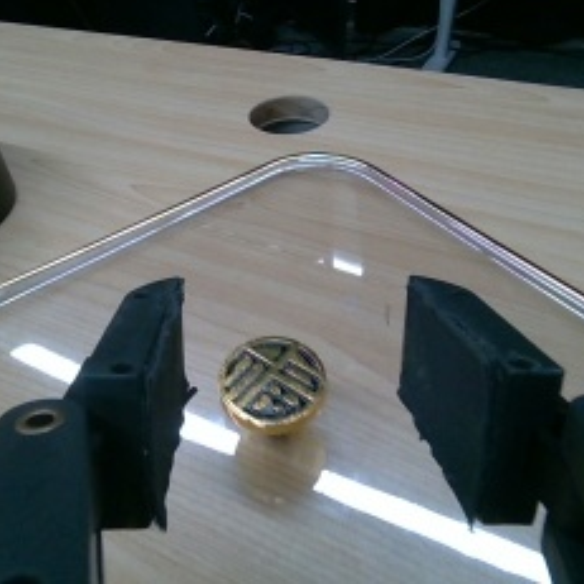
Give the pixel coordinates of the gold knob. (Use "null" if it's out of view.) (274, 385)
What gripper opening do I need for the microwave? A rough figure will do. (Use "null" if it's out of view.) null
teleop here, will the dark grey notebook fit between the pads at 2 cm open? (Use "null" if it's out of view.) null
